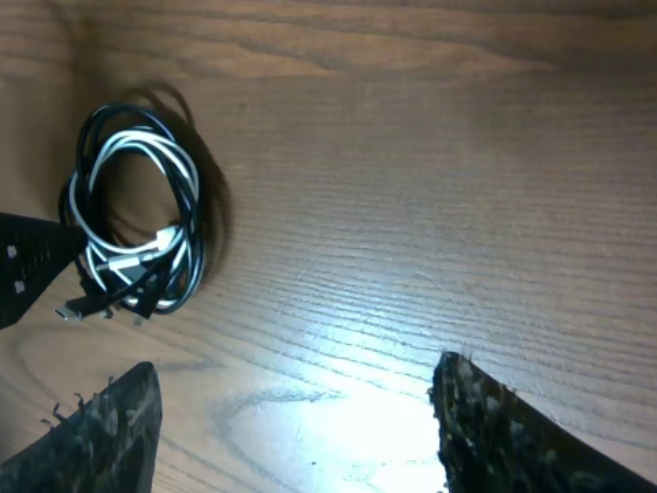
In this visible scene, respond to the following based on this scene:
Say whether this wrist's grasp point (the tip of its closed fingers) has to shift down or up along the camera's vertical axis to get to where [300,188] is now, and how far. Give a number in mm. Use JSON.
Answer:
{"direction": "up", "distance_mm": 67}

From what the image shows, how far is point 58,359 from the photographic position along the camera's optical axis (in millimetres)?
332

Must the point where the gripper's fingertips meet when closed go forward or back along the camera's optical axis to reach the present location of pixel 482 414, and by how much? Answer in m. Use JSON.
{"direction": "back", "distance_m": 0.017}

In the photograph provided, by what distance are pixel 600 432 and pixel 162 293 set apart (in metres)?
0.243

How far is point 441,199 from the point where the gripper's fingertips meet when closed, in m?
0.161

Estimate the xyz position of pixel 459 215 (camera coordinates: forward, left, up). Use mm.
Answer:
(227, -64, 15)

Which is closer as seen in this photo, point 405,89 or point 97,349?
point 405,89

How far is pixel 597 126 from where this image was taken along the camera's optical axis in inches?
8.10

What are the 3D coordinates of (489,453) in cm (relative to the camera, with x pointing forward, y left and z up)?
(7.7, -2.7, -3.5)

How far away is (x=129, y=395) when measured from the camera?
0.257 ft

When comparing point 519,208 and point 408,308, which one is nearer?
point 519,208

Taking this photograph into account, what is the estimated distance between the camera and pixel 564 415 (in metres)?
0.221

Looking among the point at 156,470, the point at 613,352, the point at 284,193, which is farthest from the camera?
the point at 156,470

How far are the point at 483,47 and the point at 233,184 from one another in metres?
0.151

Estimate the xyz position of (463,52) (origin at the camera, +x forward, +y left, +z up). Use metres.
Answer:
(0.219, -0.064, 0.093)

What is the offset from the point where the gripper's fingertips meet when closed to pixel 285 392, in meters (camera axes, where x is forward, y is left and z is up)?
(0.174, 0.018, -0.054)

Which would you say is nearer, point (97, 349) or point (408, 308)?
point (408, 308)

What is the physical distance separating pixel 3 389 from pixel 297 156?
33.4 centimetres

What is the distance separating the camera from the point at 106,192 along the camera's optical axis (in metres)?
0.298

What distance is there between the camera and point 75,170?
0.286m

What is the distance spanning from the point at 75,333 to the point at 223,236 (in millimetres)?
155

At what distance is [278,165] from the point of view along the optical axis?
255 mm

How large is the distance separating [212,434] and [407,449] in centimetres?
12.8

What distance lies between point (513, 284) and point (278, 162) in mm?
139

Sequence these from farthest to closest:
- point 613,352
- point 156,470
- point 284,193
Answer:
1. point 156,470
2. point 284,193
3. point 613,352

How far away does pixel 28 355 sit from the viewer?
343 mm

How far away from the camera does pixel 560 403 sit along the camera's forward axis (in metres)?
0.221
